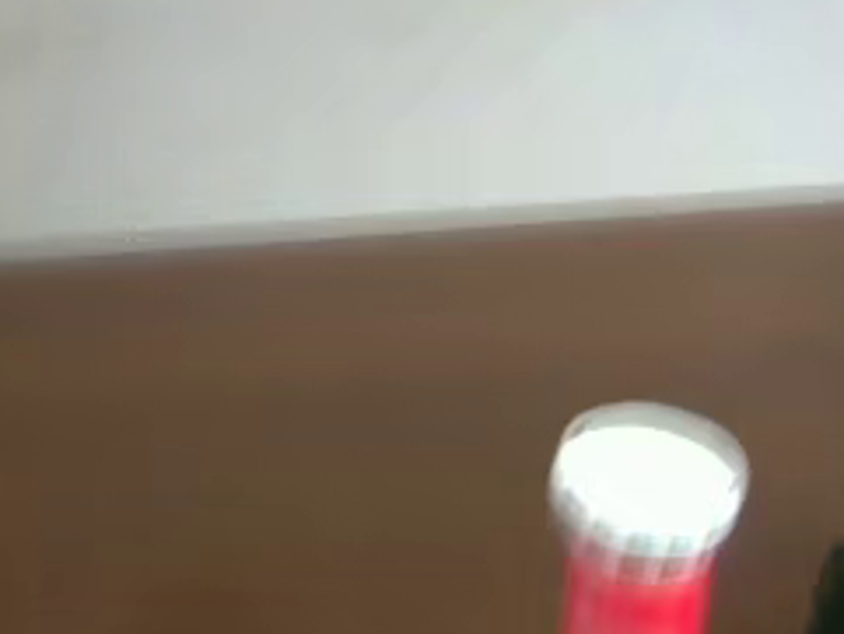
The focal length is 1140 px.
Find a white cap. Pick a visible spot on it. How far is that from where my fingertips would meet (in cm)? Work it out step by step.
Where the fingertips would meet: pixel (252, 612), depth ≈ 9.5 cm
White cap: pixel (649, 471), depth ≈ 21.8 cm
Forward = object depth − fingertip depth = 21.8 − 9.5 = 12.3 cm
Right of the fingertips ≈ 7.5 cm
Down from the fingertips ≈ 1.7 cm
Total distance = √(forward² + right² + down²) = √(12.3² + 7.5² + 1.7²) = 14.5 cm
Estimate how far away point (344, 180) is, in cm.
63.9
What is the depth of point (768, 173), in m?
0.65
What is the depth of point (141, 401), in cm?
50.3
